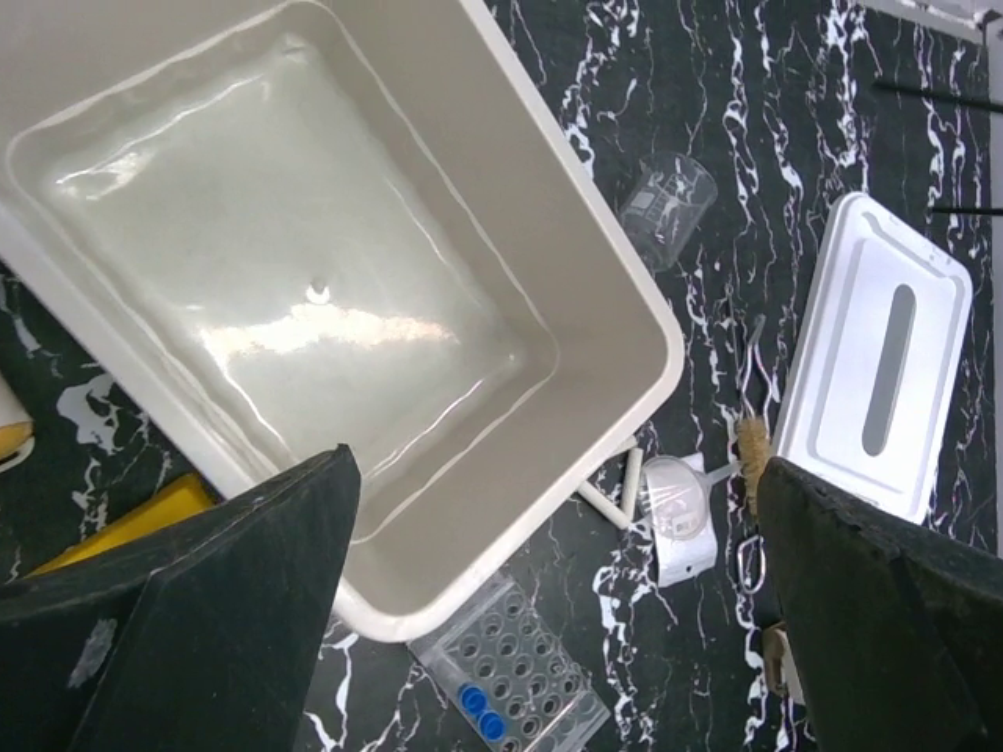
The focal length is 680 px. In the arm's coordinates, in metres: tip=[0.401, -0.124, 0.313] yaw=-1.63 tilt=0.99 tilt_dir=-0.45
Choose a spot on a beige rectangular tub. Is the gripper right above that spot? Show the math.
Beige rectangular tub: at (273, 184)
Spot straight below the gripper: (311, 417)
Error right in the picture ~ -0.023 m
Error up in the picture ~ 0.135 m
Picture right, in the arm's axes = (cos(yaw), sin(yaw)) = (cos(-1.63), sin(-1.63)) = (-0.059, -0.998)
Picture up, in the arm's axes = (-sin(yaw), cos(yaw)) = (0.998, -0.059)
Move = error right * picture right + error up * picture up = -0.023 * (-0.059, -0.998) + 0.135 * (0.998, -0.059) = (0.136, 0.015) m
Target = tip + move = (0.401, -0.124) + (0.136, 0.015) = (0.537, -0.109) m
Distance to move = sqrt(0.136**2 + 0.015**2) = 0.137 m
Lined up (within 0.02 m)? 0.137 >= 0.02, so no
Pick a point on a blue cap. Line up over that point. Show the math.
Blue cap: at (489, 724)
Spot straight below the gripper: (311, 417)
Error right in the picture ~ 0.081 m
Error up in the picture ~ -0.168 m
Picture right, in the arm's axes = (cos(yaw), sin(yaw)) = (cos(-1.63), sin(-1.63)) = (-0.059, -0.998)
Picture up, in the arm's axes = (-sin(yaw), cos(yaw)) = (0.998, -0.059)
Move = error right * picture right + error up * picture up = 0.081 * (-0.059, -0.998) + (-0.168) * (0.998, -0.059) = (-0.172, -0.071) m
Target = tip + move = (0.401, -0.124) + (-0.172, -0.071) = (0.229, -0.195) m
Distance to move = sqrt((-0.172)**2 + (-0.071)**2) = 0.186 m
Lined up before moving (within 0.02 m)? 0.186 >= 0.02, so no
